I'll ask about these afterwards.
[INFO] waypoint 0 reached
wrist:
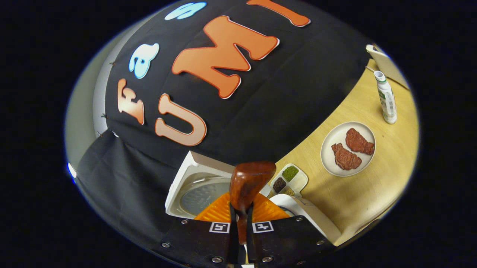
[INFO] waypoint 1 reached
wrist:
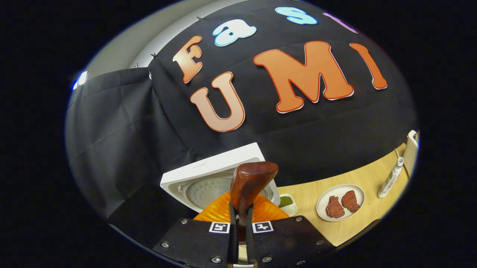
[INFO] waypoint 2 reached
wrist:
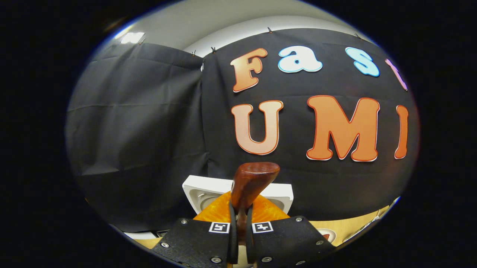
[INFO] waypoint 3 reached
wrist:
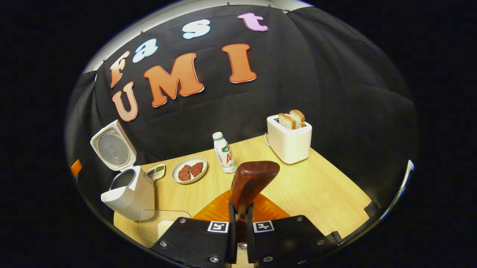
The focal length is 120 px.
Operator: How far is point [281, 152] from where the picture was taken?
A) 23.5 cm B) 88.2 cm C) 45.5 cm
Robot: C
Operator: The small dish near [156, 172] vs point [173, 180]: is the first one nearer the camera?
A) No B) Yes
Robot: A
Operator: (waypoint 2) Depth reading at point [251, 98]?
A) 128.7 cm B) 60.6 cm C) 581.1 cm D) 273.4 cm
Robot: B
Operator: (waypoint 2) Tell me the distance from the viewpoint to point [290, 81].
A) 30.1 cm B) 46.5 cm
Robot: B
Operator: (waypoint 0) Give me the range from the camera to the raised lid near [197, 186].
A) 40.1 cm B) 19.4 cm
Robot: B
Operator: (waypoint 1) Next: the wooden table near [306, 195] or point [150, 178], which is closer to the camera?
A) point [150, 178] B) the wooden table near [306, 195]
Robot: B
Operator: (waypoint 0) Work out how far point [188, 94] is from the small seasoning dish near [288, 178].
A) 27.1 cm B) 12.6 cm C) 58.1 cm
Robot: C
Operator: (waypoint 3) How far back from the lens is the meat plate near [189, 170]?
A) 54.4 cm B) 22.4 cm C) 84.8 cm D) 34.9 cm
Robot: A
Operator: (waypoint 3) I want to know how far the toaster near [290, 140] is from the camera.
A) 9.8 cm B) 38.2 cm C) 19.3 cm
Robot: B
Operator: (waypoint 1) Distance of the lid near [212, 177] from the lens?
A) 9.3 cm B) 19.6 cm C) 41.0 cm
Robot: B
